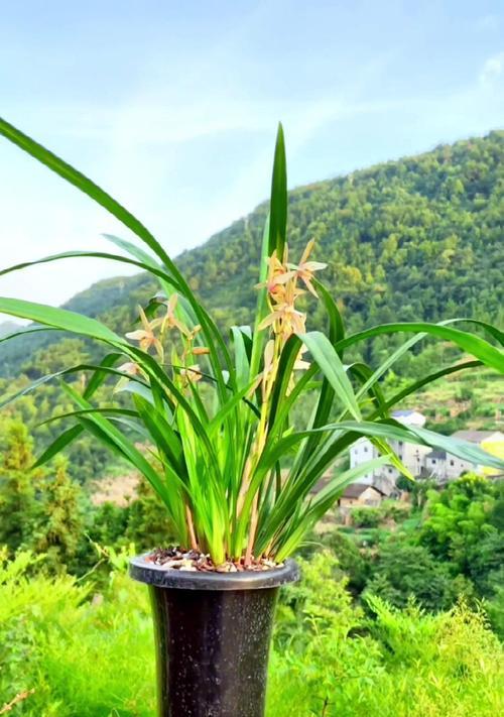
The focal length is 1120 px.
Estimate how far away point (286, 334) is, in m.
1.050
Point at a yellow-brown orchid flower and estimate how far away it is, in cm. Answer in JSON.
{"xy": [307, 268], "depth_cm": 104.3}
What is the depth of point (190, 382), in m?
1.071
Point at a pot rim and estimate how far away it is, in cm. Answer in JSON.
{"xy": [212, 579], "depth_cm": 103.0}
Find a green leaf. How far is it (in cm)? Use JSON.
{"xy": [278, 199], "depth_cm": 105.6}
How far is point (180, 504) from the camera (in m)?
1.093
